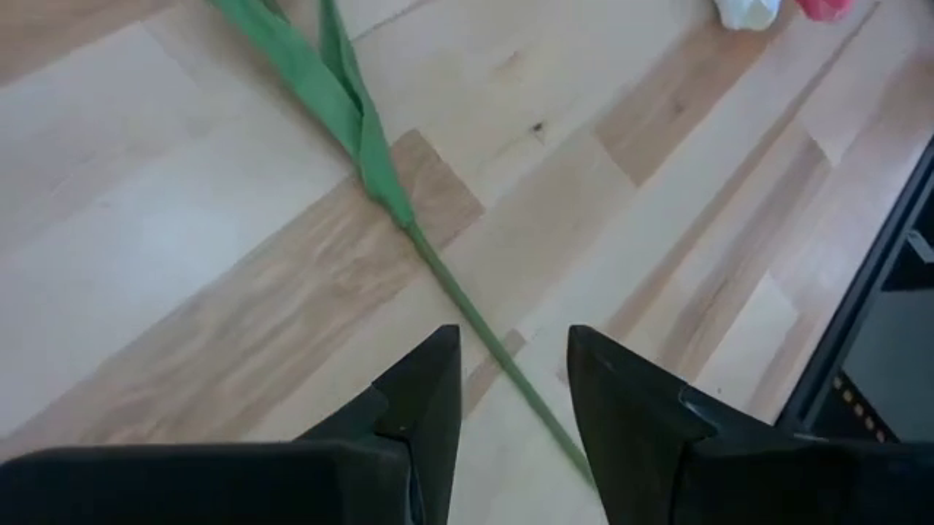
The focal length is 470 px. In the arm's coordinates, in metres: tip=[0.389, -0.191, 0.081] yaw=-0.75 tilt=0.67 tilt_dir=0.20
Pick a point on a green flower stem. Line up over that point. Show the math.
Green flower stem: at (467, 305)
Where the gripper would land: (411, 351)
Error right in the image: about 0.023 m
Error up in the image: about 0.018 m
Image right, in the arm's axes = (cos(yaw), sin(yaw)) = (cos(-0.75), sin(-0.75)) = (0.732, -0.682)
Image up, in the arm's axes = (-sin(yaw), cos(yaw)) = (0.682, 0.732)
Move = error right * image right + error up * image up = 0.023 * (0.732, -0.682) + 0.018 * (0.682, 0.732) = (0.029, -0.003) m
Goal = tip + move = (0.389, -0.191) + (0.029, -0.003) = (0.418, -0.194) m
Length of the move = sqrt(0.029^2 + (-0.003)^2) = 0.029 m
Lined up before moving (within 0.02 m)? 0.029 >= 0.02, so no
